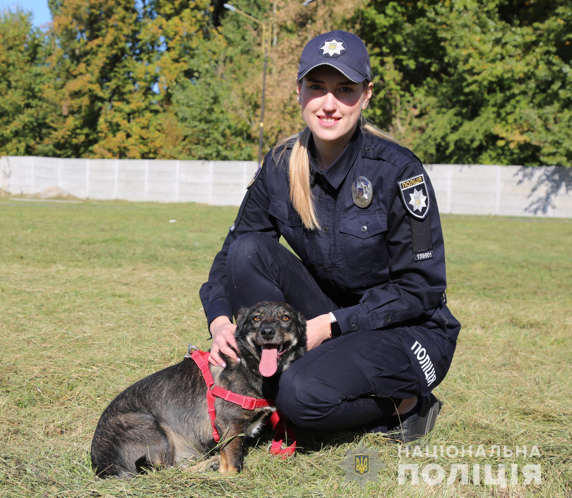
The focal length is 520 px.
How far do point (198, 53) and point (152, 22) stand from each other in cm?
424

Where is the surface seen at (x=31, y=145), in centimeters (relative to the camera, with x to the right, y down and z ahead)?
(-1786, -722, 3616)

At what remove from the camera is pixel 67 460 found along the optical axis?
239 centimetres

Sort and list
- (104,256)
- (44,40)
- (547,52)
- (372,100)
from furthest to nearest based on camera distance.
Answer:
1. (44,40)
2. (372,100)
3. (547,52)
4. (104,256)

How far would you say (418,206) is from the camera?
2.50 metres

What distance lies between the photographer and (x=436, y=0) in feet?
84.6

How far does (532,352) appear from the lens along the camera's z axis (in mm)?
4211

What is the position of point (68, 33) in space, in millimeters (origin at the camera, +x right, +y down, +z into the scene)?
(-13947, -13785, 33031)

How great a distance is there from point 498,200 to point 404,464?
23.0m

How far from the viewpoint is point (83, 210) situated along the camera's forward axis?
59.8ft

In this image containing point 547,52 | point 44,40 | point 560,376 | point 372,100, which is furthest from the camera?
point 44,40

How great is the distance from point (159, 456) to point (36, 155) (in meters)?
38.6

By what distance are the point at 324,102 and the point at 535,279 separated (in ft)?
19.5

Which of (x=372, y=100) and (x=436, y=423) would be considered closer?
(x=436, y=423)

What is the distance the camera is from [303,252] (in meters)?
2.87

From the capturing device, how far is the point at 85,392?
3150 mm

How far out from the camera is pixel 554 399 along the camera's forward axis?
10.8 feet

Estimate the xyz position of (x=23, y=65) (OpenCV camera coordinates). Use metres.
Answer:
(-17.81, -12.45, 34.94)

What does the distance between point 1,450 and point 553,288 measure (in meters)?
6.46

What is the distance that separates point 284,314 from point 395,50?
90.8ft

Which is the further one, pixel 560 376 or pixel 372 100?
pixel 372 100

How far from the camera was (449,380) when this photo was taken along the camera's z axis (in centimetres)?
356

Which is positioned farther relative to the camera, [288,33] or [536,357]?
[288,33]
